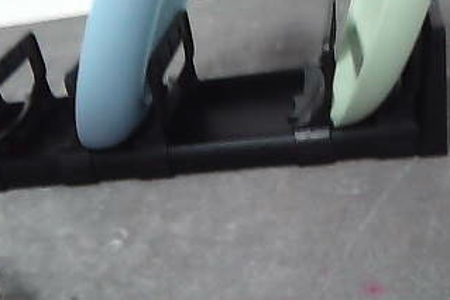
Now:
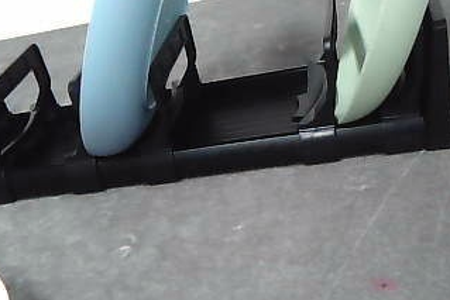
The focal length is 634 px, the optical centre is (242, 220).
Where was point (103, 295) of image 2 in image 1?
[93, 289]
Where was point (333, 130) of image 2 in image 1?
[328, 132]
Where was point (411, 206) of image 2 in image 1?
[403, 212]
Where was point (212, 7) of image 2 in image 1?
[211, 4]
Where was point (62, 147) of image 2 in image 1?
[56, 137]
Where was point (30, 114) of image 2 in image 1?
[24, 104]
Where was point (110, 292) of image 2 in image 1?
[100, 286]
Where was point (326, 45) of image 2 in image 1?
[325, 47]
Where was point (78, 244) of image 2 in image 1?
[69, 236]
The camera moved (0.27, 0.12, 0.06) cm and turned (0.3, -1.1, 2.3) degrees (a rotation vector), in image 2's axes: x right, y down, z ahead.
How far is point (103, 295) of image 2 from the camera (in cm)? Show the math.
Match in image 1: (93, 289)
Lens distortion: small
Without the rotation = (93, 289) rotated by (-0.3, 1.1, -2.3) degrees = (109, 298)
Parallax in x = 109 - 103 = 6 px, too small to triangulate
Depth by eye ~ 34.6 cm
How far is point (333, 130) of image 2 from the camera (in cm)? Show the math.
Match in image 1: (328, 132)
Lens distortion: small
Without the rotation = (328, 132) rotated by (-0.3, 1.1, -2.3) degrees = (337, 132)
Parallax in x = 337 - 333 = 4 px, too small to triangulate
Depth by eye ~ 39.4 cm
